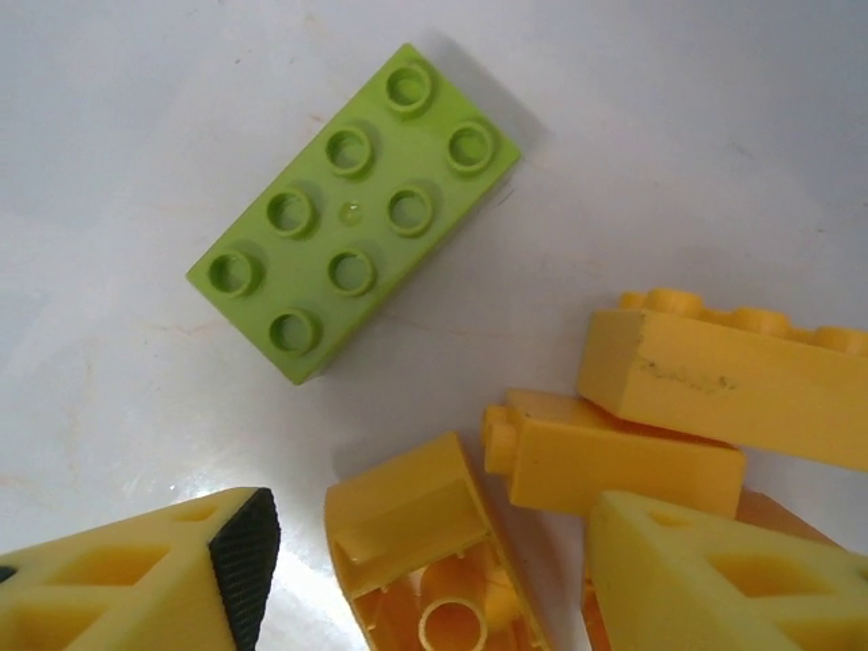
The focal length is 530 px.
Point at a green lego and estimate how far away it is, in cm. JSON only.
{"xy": [408, 156], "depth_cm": 10.2}
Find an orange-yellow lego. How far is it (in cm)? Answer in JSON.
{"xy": [742, 379], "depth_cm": 9.0}
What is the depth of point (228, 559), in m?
0.075
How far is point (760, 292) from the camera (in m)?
0.119
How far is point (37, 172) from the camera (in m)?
0.123
